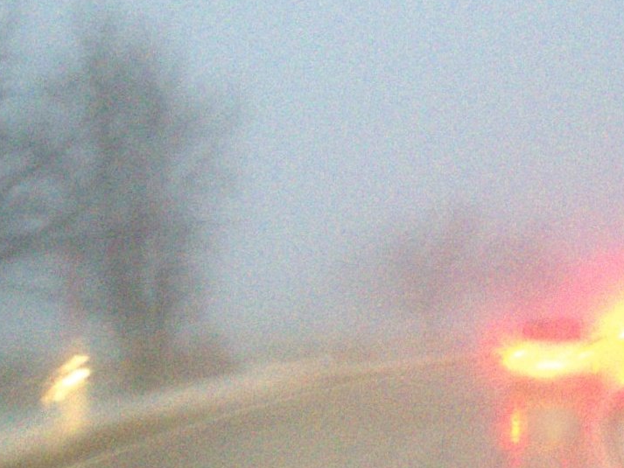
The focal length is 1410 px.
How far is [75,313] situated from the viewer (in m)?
16.2

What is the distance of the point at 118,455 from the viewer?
14.1m

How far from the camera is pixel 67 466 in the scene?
516 inches

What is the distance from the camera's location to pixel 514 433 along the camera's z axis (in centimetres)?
2638

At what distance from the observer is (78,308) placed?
1617 centimetres

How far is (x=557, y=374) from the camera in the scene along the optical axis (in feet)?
85.8

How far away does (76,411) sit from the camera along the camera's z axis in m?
16.1
